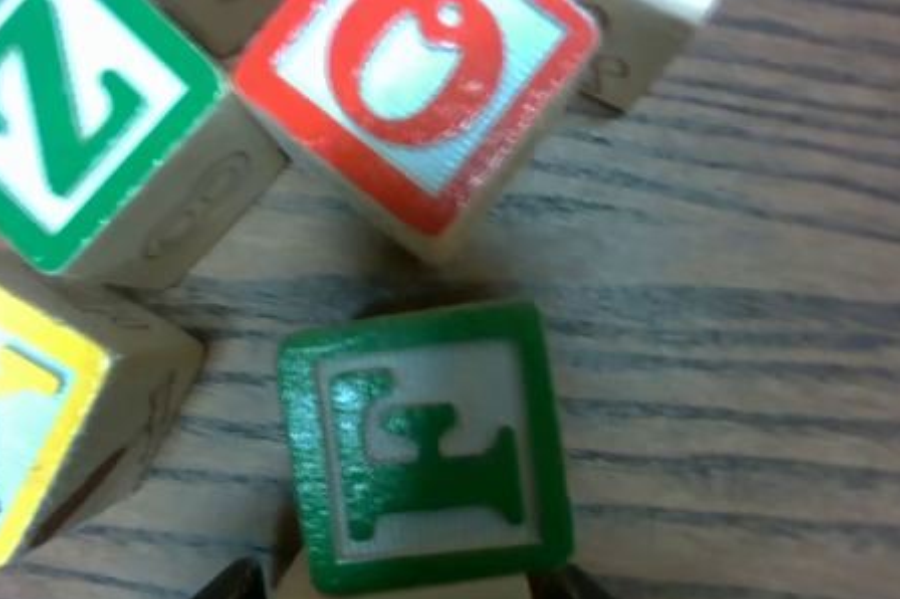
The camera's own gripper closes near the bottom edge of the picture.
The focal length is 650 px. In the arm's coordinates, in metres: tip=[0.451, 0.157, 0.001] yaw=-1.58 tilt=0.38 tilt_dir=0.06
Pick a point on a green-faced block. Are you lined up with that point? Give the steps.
Green-faced block: pixel (416, 390)
Going straight down, the gripper lands at: (398, 596)
Offset right in the picture ≈ 0.003 m
Offset up in the picture ≈ 0.033 m
Picture right, in the arm's axes = (cos(yaw), sin(yaw)) = (cos(-1.58), sin(-1.58)) = (-0.009, -1.000)
Picture up, in the arm's axes = (-sin(yaw), cos(yaw)) = (1.000, -0.009)
Move = offset right × picture right + offset up × picture up = 0.003 × (-0.009, -1.000) + 0.033 × (1.000, -0.009) = (0.033, -0.003) m
New position = tip + move = (0.451, 0.157) + (0.033, -0.003) = (0.484, 0.154) m
Length of the move = √(0.033² + (-0.003)²) = 0.033 m
Lined up (within 0.02 m)? 0.033 ≥ 0.02, so no
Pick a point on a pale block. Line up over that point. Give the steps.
Pale block: pixel (7, 382)
Going straight down, the gripper lands at: (398, 596)
Offset right in the picture ≈ -0.043 m
Offset up in the picture ≈ 0.034 m
Picture right, in the arm's axes = (cos(yaw), sin(yaw)) = (cos(-1.58), sin(-1.58)) = (-0.009, -1.000)
Picture up, in the arm's axes = (-sin(yaw), cos(yaw)) = (1.000, -0.009)
Move = offset right × picture right + offset up × picture up = -0.043 × (-0.009, -1.000) + 0.034 × (1.000, -0.009) = (0.034, 0.043) m
New position = tip + move = (0.451, 0.157) + (0.034, 0.043) = (0.485, 0.200) m
Length of the move = √(0.034² + 0.043²) = 0.055 m
Lined up before moving (within 0.02 m)? 0.055 ≥ 0.02, so no
